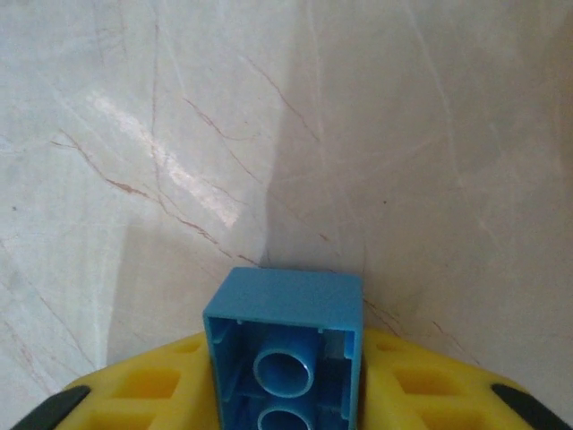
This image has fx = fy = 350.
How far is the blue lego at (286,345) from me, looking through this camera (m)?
Estimated at 0.072 metres.

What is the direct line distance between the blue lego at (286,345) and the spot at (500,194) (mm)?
Best guess: 54 millimetres.

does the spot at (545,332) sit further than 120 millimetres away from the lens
no

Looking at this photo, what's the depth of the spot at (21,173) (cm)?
10.2 centimetres or so.

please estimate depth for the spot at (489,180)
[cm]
I'd estimate 7.1 centimetres.

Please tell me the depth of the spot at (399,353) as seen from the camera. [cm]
7.5 centimetres or so.

